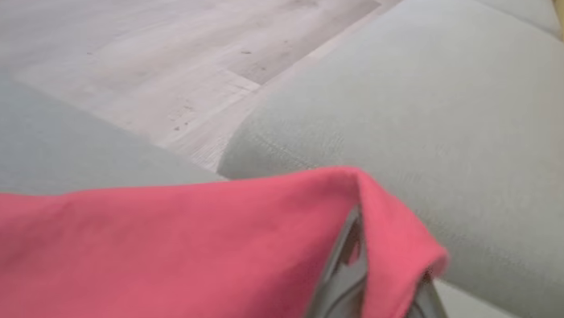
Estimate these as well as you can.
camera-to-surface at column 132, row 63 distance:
1.26 metres
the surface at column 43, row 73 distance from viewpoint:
1.16 metres
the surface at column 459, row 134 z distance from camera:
0.56 metres
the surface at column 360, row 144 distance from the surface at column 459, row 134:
0.16 metres
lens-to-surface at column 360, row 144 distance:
0.52 metres
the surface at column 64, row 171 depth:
0.39 metres
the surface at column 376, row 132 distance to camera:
0.54 metres
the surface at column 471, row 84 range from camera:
0.70 metres
